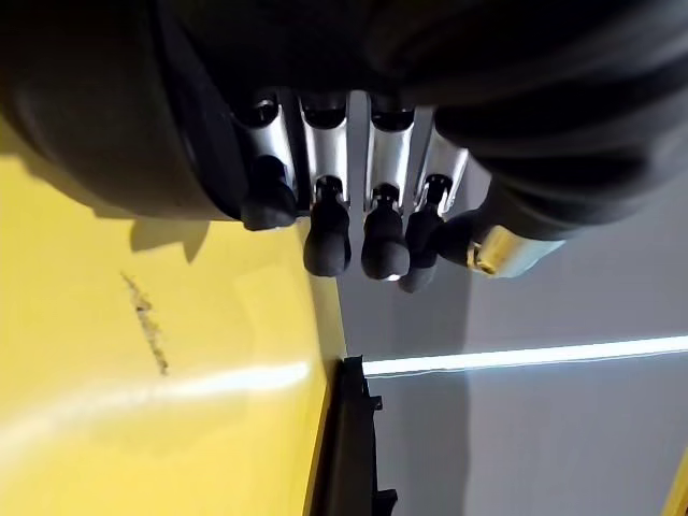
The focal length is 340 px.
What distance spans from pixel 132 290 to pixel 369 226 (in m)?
0.08

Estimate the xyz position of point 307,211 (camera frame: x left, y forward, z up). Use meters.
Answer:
(0.018, 0.136, 0.027)

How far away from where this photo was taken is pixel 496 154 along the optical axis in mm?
60

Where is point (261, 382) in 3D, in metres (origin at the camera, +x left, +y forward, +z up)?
(0.055, 0.205, -0.064)

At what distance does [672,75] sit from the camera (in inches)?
1.61

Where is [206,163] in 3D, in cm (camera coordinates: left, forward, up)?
(4.1, 9.4, 3.2)

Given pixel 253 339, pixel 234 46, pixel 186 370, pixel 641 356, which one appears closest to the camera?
pixel 234 46

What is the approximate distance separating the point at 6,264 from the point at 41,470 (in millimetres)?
49

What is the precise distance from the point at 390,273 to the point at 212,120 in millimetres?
72

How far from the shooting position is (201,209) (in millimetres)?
104

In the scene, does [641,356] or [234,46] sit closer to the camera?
[234,46]

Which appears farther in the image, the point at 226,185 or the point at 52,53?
the point at 226,185

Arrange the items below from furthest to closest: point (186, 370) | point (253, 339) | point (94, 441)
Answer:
point (253, 339)
point (186, 370)
point (94, 441)

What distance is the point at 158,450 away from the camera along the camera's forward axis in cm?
11.8

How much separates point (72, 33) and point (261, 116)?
4.5 centimetres

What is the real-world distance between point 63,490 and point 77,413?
0.061 ft

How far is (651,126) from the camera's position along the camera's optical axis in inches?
1.76

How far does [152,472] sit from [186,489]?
0.076 ft

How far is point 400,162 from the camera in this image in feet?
0.40

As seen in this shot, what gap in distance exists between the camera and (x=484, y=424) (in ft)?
2.79

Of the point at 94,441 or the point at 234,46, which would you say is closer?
the point at 234,46

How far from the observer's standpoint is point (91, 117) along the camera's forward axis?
7.7 cm

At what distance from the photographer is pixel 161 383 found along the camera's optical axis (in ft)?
0.40
